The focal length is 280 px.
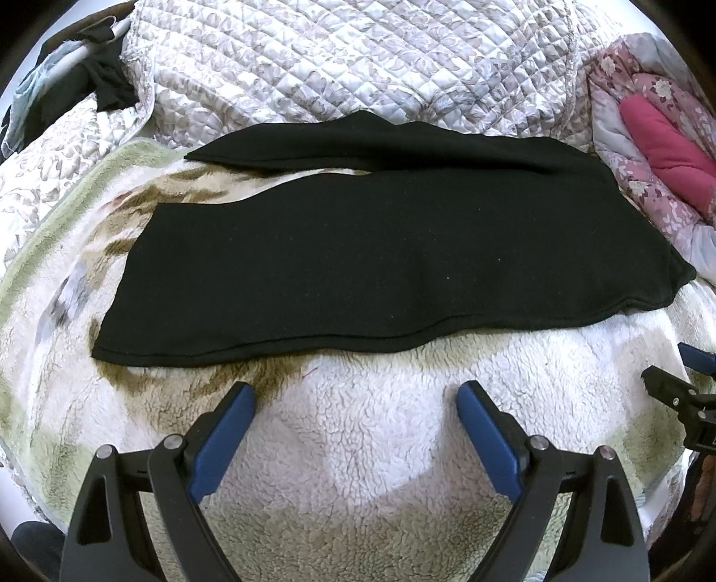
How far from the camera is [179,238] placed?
0.172 m

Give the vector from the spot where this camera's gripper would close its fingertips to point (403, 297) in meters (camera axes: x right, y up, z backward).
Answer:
(0.025, 0.040, -0.005)

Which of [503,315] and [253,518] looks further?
[503,315]

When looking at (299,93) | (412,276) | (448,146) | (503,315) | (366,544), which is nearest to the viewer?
(366,544)

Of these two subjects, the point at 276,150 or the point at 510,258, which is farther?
the point at 276,150

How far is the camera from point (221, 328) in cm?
12.7

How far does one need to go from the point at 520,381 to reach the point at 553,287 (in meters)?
0.068

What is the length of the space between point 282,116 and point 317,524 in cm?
47.6

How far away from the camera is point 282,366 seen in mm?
120

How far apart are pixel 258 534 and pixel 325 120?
1.548 feet

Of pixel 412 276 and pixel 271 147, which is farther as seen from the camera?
pixel 271 147

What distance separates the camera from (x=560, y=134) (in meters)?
0.347

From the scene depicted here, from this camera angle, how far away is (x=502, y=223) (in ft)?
0.562

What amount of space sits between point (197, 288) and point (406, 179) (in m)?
0.191

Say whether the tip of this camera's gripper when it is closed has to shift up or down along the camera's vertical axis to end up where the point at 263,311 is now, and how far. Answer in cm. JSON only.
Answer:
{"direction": "up", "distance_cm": 3.3}

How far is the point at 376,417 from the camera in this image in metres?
0.105

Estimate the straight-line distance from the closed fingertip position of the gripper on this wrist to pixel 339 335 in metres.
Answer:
0.024

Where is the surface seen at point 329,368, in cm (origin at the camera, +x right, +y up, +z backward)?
(-1.1, -2.7, -12.1)

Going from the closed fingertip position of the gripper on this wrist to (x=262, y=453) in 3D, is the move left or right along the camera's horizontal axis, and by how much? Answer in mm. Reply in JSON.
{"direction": "left", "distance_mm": 37}

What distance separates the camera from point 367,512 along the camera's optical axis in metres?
0.081

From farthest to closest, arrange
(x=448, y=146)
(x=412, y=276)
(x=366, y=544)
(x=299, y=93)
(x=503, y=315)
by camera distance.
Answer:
(x=299, y=93) → (x=448, y=146) → (x=412, y=276) → (x=503, y=315) → (x=366, y=544)

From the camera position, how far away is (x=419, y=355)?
12.1 cm

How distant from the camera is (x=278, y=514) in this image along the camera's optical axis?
80mm

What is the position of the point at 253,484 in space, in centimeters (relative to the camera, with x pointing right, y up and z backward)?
(-3.9, -7.0, -8.7)

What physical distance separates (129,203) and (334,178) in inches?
7.99

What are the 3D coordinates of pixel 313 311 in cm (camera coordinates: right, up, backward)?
(-1.9, -0.2, -13.1)

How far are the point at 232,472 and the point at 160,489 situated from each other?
1.99 inches
